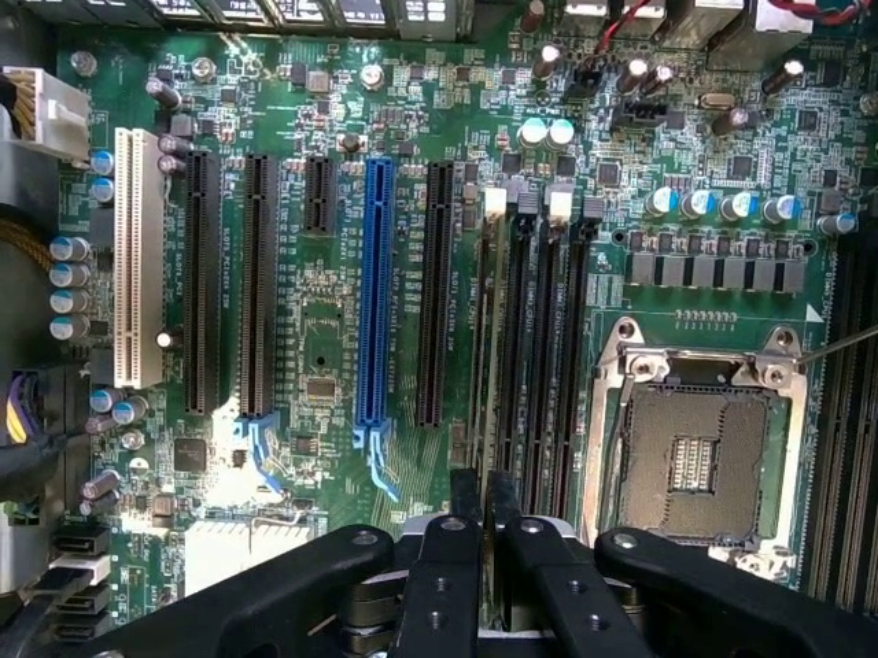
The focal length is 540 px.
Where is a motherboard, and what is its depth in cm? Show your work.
Pixel: (386, 266)
Endpoints: (54, 326), (830, 303)
Size in pixels = √((830 - 54)² + (326 - 303)²) = 776 px
Real size ≈ 27.3 cm
Depth = focal length · real size / size in pixels = 540 · 27.3 / 776 = 19.0 cm
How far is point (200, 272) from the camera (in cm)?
18.3
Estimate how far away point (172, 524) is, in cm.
20.1
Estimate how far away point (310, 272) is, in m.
0.193
